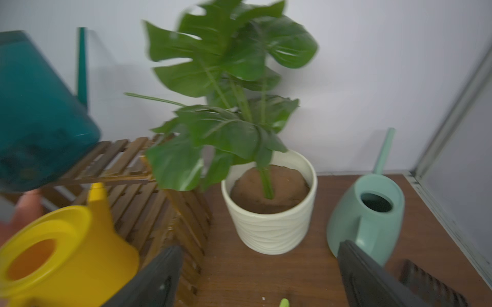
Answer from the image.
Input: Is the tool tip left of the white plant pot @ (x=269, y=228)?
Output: yep
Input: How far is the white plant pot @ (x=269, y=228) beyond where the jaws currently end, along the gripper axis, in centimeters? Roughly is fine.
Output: ~17 centimeters
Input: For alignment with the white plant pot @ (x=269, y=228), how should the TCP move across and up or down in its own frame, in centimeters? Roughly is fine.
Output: 3 centimeters to the right; 18 centimeters down
